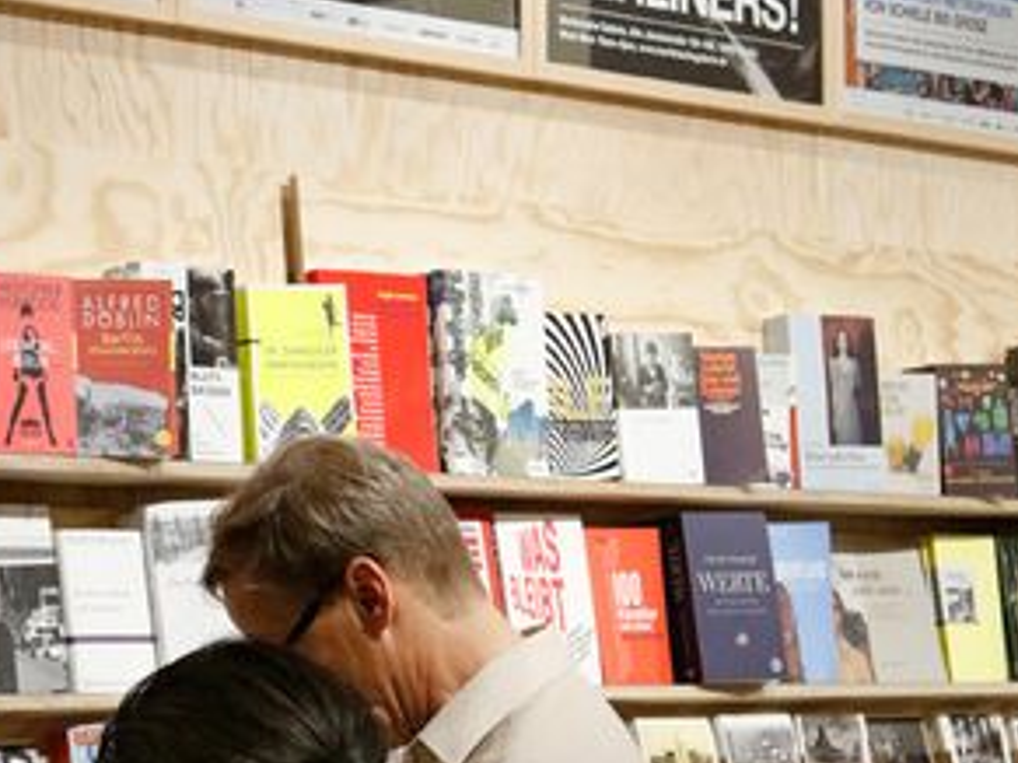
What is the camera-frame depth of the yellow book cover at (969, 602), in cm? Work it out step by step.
Opposite edges: (960, 535), (978, 688)
Real size parallel to the image plane ≈ 25.7 cm
Size in pixels = sqrt((978 - 960)^2 + (688 - 535)^2) = 154 px
Focal length ≈ 2980 px
Distance = focal length * real size / size in pixels = 2980 * 25.7 / 154 = 497.3 cm
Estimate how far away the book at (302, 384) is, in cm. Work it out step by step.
Opposite edges: (255, 286), (268, 458)
Real size parallel to the image plane ≈ 23.8 cm
Size in pixels = sqrt((268 - 255)^2 + (458 - 286)^2) = 172 px
Distance = focal length * real size / size in pixels = 2980 * 23.8 / 172 = 412.3 cm
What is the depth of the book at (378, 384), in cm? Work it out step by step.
Opposite edges: (414, 274), (427, 473)
Real size parallel to the image plane ≈ 28.4 cm
Size in pixels = sqrt((427 - 414)^2 + (473 - 274)^2) = 199 px
Distance = focal length * real size / size in pixels = 2980 * 28.4 / 199 = 425.3 cm
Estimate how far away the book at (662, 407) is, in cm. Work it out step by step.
Opposite edges: (651, 329), (663, 485)
Real size parallel to the image plane ≈ 23.9 cm
Size in pixels = sqrt((663 - 651)^2 + (485 - 329)^2) = 156 px
Distance = focal length * real size / size in pixels = 2980 * 23.9 / 156 = 456.6 cm
